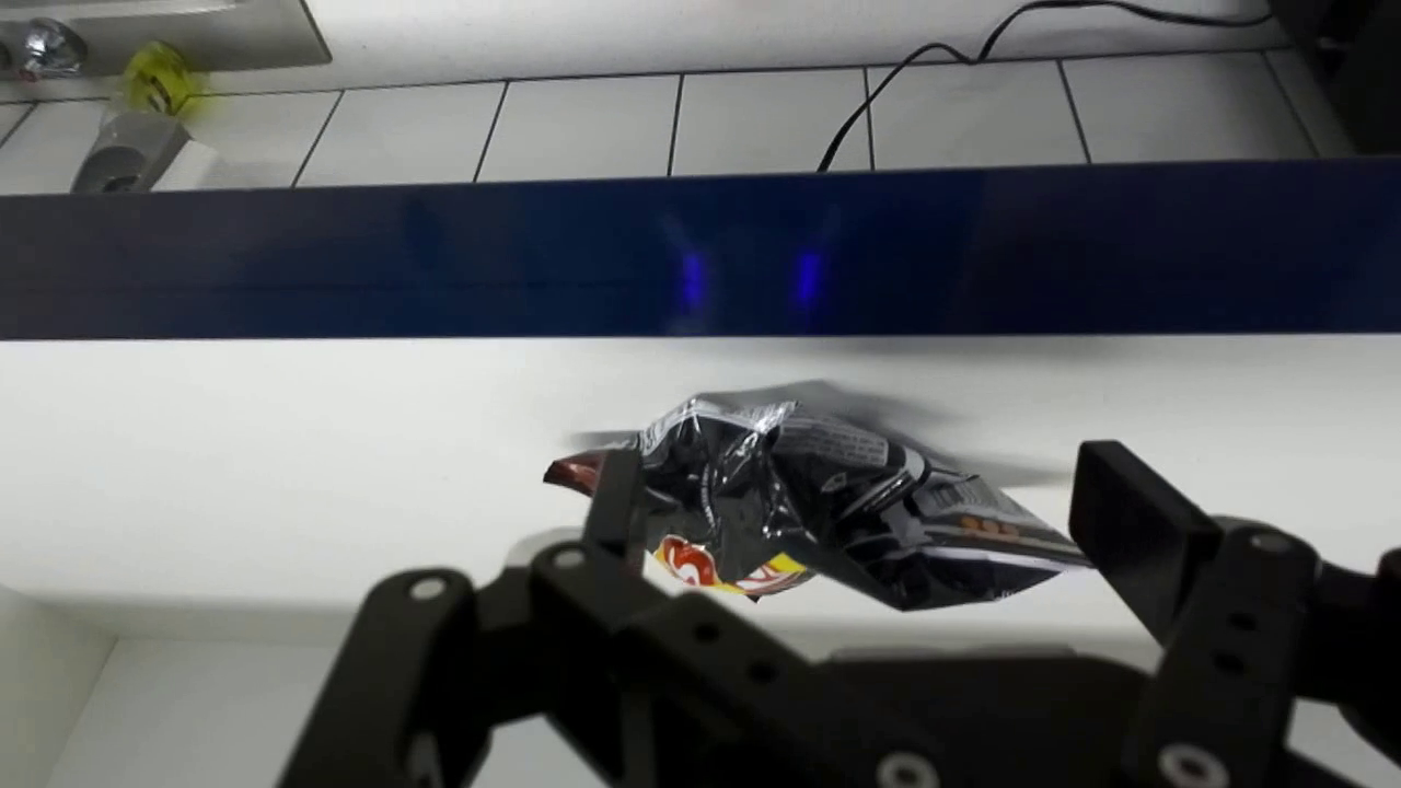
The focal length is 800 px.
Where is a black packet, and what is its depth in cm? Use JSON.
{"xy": [790, 494], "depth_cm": 22.4}
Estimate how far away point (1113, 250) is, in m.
0.244
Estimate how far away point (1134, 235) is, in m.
0.247
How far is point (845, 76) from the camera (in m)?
0.867
